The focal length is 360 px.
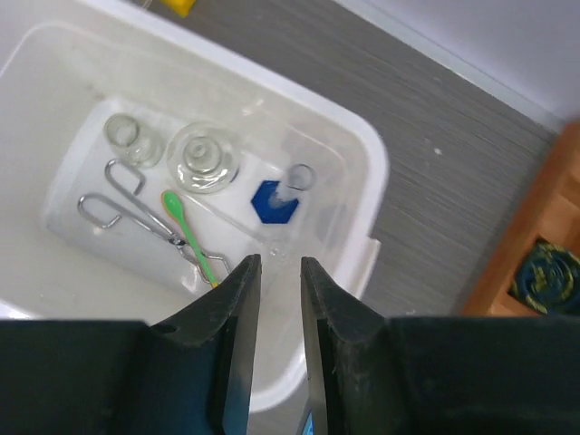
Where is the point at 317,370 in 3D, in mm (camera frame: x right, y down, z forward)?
(7, 34, 82)

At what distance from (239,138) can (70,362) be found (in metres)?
0.375

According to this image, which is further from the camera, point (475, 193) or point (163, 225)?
point (475, 193)

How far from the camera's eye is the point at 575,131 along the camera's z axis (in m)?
0.456

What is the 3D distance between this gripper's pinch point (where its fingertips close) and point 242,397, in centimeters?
6.3

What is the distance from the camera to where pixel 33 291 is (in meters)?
0.400

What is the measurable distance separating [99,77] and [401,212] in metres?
0.378

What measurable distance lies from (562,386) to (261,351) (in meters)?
0.288

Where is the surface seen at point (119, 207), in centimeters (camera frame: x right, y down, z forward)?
(-19.3, -1.6, 41.2)

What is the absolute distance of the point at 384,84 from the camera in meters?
0.459

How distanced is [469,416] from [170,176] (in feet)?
1.398

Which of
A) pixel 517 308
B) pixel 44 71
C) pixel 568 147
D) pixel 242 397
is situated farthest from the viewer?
pixel 568 147

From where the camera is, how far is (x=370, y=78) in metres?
0.457

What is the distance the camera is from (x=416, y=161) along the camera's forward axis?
1.499ft

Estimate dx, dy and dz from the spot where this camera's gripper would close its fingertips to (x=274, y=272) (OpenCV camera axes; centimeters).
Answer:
(-1.1, 4.3, 28.0)

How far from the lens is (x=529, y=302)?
397 millimetres

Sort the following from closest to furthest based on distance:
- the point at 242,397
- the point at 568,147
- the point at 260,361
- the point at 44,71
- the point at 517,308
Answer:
the point at 242,397
the point at 260,361
the point at 44,71
the point at 517,308
the point at 568,147

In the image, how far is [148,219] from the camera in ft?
1.367

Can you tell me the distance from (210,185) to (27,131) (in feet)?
0.587

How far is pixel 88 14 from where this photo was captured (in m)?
0.263

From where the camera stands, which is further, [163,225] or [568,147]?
[568,147]

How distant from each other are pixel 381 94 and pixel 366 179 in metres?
0.243

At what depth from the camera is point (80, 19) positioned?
0.894ft

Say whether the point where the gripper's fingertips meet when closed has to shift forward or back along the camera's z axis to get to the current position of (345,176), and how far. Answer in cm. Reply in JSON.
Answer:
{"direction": "forward", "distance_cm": 15.3}

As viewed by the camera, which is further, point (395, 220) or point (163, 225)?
point (395, 220)

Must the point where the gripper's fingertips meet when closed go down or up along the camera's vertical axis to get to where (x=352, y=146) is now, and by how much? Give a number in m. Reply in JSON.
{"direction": "up", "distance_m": 0.077}

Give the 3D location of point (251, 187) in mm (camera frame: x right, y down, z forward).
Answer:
(-41, -42, 431)
